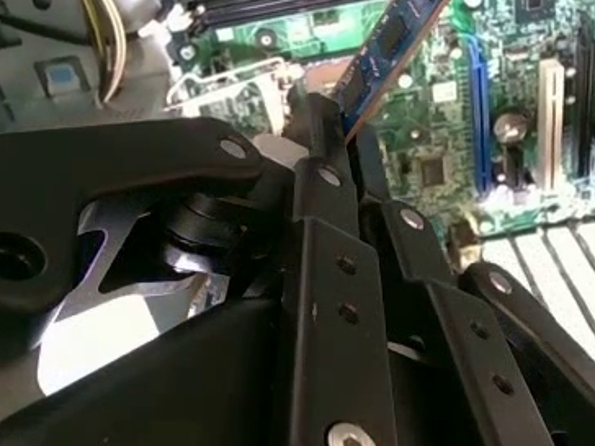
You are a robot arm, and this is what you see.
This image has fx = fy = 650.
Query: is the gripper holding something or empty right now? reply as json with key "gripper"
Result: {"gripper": "holding something"}
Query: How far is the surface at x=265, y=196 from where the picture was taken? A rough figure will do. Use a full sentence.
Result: The surface at x=265, y=196 is at a depth of 113 mm.
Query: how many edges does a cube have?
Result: 12 edges
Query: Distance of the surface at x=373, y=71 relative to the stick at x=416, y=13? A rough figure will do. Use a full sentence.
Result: In the real scene, the stick at x=416, y=13 and the surface at x=373, y=71 are separated by 16 mm, point to point.
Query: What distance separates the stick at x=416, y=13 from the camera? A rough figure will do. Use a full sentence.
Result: Along the camera's viewing axis, the stick at x=416, y=13 is 137 mm out.
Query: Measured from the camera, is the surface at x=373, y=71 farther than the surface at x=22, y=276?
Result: Yep.
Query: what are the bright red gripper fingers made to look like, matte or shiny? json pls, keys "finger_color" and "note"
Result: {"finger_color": "black", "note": "the fingers aren't red; they're black with a mostly matte look"}
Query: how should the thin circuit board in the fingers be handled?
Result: Hold it by its edges with a light grip and avoid bending it or touching the contacts.
